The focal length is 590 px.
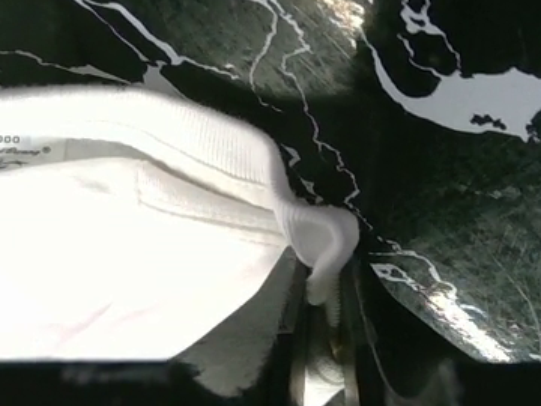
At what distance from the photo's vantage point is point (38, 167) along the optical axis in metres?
0.153

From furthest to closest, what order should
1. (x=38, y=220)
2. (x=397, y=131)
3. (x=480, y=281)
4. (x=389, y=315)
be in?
1. (x=38, y=220)
2. (x=480, y=281)
3. (x=397, y=131)
4. (x=389, y=315)

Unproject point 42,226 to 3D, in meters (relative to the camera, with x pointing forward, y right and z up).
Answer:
(0.167, -0.062, -0.006)

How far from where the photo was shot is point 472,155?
0.117 meters

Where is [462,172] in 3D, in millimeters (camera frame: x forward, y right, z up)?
(120, 40, 6)

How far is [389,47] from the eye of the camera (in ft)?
0.352

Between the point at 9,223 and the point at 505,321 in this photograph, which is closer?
the point at 505,321

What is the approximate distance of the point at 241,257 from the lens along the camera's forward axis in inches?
6.07

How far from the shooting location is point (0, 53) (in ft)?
0.471

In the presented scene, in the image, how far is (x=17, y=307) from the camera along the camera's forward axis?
0.656 feet

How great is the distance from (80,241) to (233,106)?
2.58 inches

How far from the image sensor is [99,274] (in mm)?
174

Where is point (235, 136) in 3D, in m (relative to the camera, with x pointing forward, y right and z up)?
(0.132, -0.008, 0.015)

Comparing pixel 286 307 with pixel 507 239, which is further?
pixel 507 239

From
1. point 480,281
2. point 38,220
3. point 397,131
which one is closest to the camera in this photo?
point 397,131

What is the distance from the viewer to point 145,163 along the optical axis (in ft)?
0.477

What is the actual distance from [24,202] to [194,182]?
50mm

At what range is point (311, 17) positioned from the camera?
109mm

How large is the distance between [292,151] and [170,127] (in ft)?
0.093

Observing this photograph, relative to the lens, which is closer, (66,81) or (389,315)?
(389,315)

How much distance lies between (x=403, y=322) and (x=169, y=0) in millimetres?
76

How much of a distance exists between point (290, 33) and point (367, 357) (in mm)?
63
